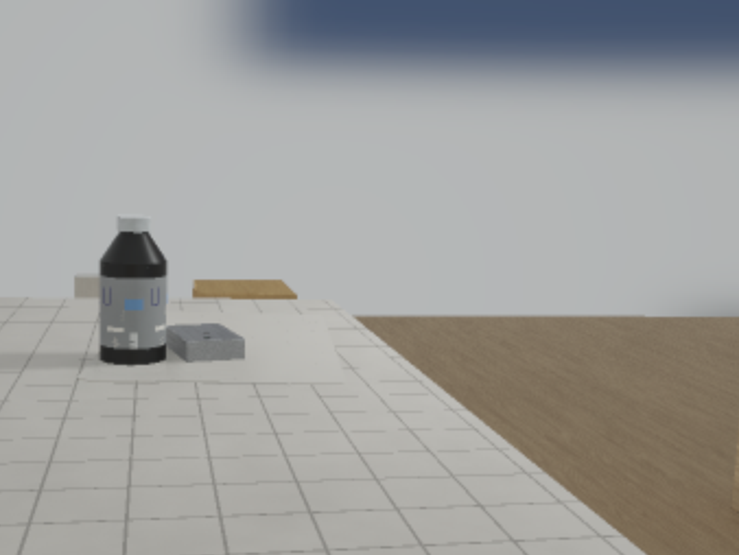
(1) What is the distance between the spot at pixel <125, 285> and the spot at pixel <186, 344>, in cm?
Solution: 7.8cm
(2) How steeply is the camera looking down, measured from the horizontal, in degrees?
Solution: 7 deg
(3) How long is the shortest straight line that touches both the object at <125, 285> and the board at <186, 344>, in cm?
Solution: 1.2cm
